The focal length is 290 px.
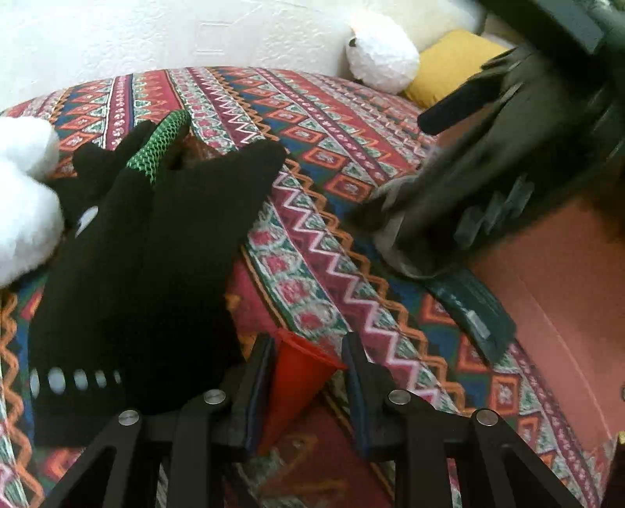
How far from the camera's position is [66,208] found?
0.115 metres

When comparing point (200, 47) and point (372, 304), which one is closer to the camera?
point (372, 304)

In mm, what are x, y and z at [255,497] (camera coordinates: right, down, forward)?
(-21, 87, 81)

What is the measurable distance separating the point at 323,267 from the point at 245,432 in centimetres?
11.2

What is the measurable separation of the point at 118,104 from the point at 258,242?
0.232 m

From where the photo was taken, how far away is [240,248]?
6.00 inches

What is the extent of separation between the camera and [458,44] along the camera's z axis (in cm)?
51.4

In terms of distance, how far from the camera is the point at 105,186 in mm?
125

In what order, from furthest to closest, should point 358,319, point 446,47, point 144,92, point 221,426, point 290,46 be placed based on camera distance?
point 446,47 > point 290,46 > point 144,92 > point 358,319 > point 221,426

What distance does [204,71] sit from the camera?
32.5 centimetres

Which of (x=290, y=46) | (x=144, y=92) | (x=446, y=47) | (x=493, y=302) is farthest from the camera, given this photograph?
(x=446, y=47)

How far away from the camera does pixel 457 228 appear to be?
65 millimetres

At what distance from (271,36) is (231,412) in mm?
561

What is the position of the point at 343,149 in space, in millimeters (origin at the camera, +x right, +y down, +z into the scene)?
(29, -107, 262)

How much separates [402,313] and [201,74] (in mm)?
376

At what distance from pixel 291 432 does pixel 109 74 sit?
52.1cm

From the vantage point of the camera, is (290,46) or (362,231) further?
(290,46)

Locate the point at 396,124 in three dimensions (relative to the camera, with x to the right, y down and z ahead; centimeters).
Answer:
(11.9, -19.7, 37.2)

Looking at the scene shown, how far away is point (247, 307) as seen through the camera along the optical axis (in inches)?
5.24

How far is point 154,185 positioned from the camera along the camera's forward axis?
124 millimetres

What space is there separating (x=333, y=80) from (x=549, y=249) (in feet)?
1.462

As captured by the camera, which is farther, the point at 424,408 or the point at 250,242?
the point at 250,242

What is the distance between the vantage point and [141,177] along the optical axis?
11.9 cm
